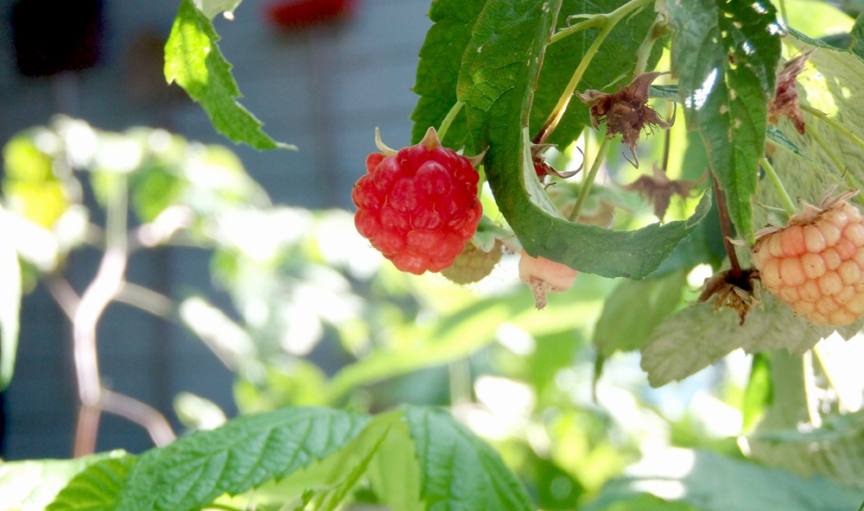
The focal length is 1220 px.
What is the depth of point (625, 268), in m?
0.141
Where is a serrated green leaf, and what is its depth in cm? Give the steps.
Pixel: (637, 312)
Edge pixels: (595, 345), (683, 271)
Span in pixels = √((683 - 595)² + (345 - 271)²) = 115 px
True span ≈ 2.0 cm
Depth = focal length · true span / span in pixels = 1220 · 2.0 / 115 = 21.2 cm
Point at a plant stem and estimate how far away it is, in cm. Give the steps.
Pixel: (93, 313)
Edge pixels: (75, 456), (119, 173)
Span in pixels = √((119 - 75)² + (456 - 173)²) = 286 px
True span ≈ 10.0 cm
Depth = focal length · true span / span in pixels = 1220 · 10.0 / 286 = 42.7 cm
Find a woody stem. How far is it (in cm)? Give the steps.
Pixel: (727, 232)
Edge pixels: (714, 177), (737, 279)
Span in pixels = √((737 - 714)² + (279 - 177)²) = 105 px
True span ≈ 1.4 cm
Depth = focal length · true span / span in pixels = 1220 · 1.4 / 105 = 16.3 cm
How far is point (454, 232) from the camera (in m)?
0.162
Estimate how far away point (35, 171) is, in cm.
46.3
